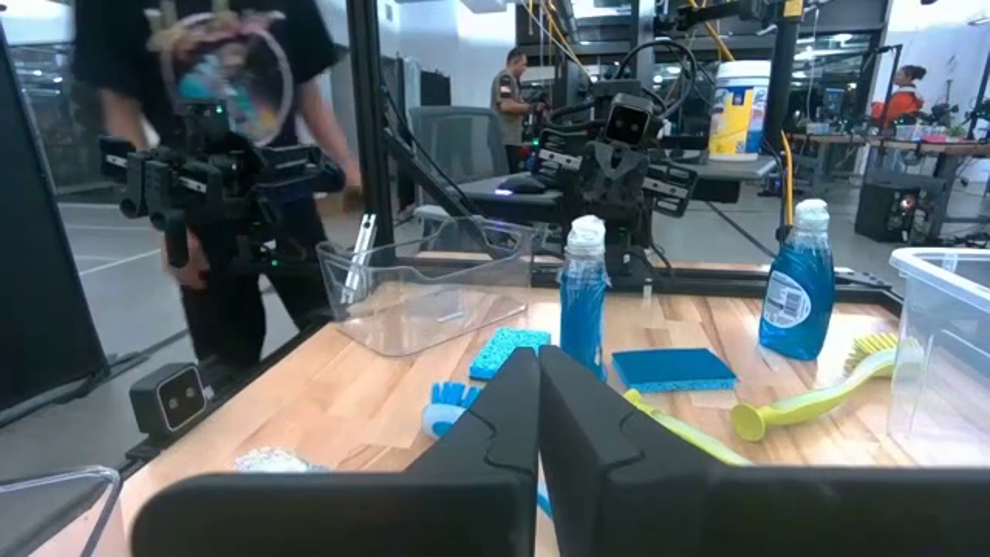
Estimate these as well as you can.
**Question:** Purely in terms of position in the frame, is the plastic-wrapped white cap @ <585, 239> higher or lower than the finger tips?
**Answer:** higher

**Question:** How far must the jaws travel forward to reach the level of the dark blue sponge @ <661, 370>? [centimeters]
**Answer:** 33.7 centimeters

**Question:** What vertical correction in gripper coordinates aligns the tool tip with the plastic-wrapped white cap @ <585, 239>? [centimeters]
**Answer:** down: 3.1 centimeters

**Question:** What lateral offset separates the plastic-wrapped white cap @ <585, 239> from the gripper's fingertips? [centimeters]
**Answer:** right: 4.9 centimeters

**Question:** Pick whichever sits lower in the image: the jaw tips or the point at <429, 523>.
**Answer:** the point at <429, 523>

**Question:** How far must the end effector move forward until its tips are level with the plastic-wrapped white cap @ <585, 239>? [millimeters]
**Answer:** 211 millimeters

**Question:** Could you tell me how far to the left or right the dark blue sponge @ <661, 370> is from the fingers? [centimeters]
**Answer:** right: 15.8 centimeters

